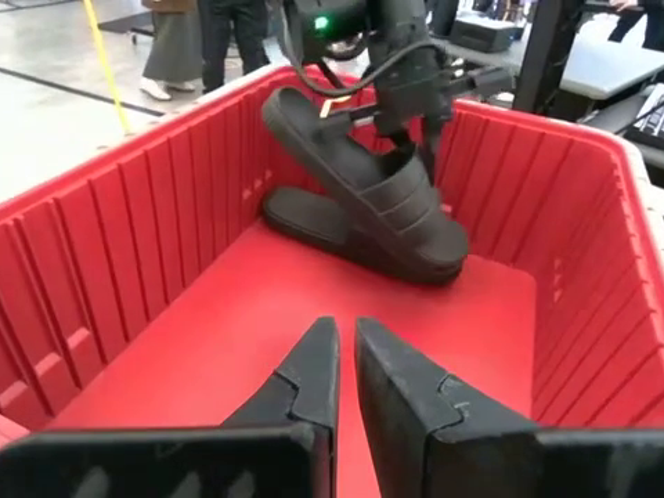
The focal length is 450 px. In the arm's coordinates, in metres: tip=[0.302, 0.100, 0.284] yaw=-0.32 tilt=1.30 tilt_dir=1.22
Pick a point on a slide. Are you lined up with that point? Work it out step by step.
Slide: pixel (364, 194)
Where the gripper would land, going straight down: below the image
Gap right in the image ≈ 0.057 m
Gap up in the image ≈ 0.295 m
Image right, in the arm's axes = (cos(yaw), sin(yaw)) = (cos(-0.32), sin(-0.32)) = (0.949, -0.315)
Image up, in the arm's axes = (-sin(yaw), cos(yaw)) = (0.315, 0.949)
Move = gap right * image right + gap up * image up = 0.057 * (0.949, -0.315) + 0.295 * (0.315, 0.949) = (0.147, 0.262) m
New position = tip + move = (0.302, 0.100) + (0.147, 0.262) = (0.449, 0.362) m
Length of the move = sqrt(0.147^2 + 0.262^2) = 0.300 m
Lined up (within 0.02 m)? 0.300 >= 0.02, so no
